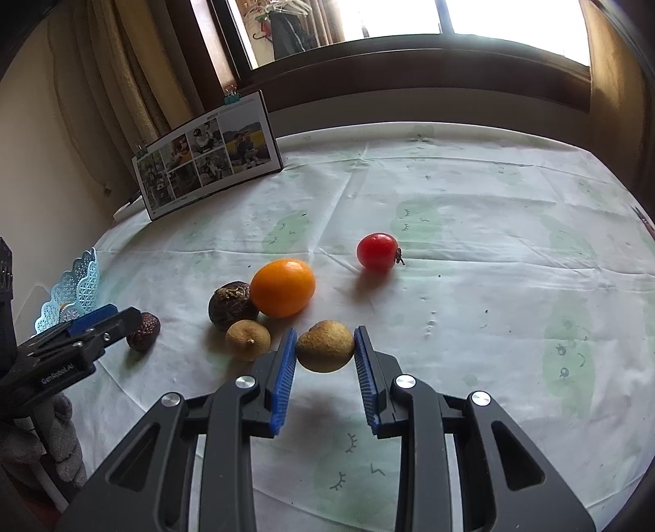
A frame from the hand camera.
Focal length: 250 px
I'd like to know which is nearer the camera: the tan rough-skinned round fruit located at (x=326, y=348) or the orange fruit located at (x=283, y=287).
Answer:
The tan rough-skinned round fruit
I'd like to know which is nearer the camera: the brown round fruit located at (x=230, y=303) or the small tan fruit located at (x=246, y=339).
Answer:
The small tan fruit
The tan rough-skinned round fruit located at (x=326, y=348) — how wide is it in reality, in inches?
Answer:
1.1 in
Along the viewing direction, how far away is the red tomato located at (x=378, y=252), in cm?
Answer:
16.7 cm
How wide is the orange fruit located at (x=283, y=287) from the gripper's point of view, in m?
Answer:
0.043 m
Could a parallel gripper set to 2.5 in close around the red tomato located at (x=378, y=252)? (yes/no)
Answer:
Yes
